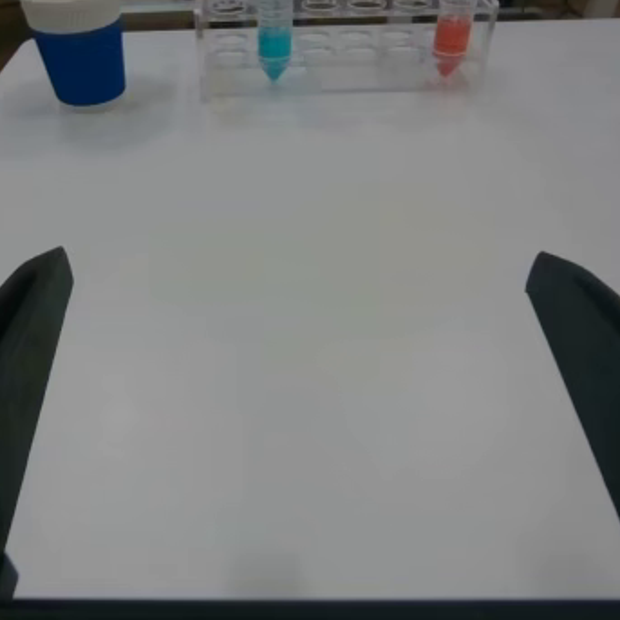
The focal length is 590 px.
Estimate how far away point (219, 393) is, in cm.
27.6
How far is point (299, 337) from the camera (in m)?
0.300
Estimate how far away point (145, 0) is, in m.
1.993
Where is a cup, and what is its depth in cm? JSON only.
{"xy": [73, 2], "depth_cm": 41.3}
